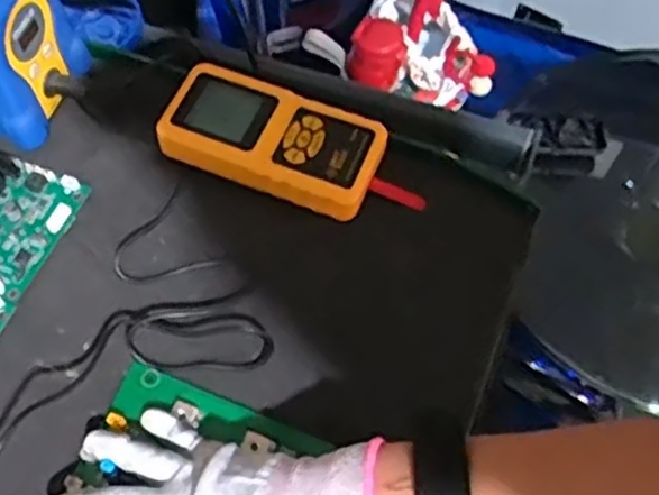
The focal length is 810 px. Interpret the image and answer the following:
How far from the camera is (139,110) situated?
21.73 inches

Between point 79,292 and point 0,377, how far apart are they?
70mm

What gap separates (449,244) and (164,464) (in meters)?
0.23

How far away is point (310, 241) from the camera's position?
518 millimetres

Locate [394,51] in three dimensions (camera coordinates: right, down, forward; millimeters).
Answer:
(71, -219, 907)

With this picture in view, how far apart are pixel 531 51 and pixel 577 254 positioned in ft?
0.98

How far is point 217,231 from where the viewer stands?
1.697 ft

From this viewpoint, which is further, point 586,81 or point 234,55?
point 586,81

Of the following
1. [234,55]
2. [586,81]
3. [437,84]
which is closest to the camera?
[234,55]

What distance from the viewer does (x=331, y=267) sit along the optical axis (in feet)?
1.67

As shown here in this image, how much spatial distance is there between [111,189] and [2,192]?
0.07 metres

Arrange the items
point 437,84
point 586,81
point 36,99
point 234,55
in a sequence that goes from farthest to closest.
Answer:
point 586,81, point 437,84, point 234,55, point 36,99

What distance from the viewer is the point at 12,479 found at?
17.34 inches

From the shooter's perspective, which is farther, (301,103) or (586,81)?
(586,81)

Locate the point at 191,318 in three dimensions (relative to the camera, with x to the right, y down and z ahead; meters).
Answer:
(-0.085, 0.043, 0.491)

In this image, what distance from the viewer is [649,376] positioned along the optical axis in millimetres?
876

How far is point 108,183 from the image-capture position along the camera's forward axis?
0.54 metres

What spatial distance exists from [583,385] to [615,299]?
0.17m

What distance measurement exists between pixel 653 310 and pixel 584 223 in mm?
124

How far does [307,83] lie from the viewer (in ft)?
2.03

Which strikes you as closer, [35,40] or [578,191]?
[35,40]

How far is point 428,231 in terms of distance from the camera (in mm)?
531

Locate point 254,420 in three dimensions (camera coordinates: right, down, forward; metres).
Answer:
(-0.043, 0.097, 0.461)
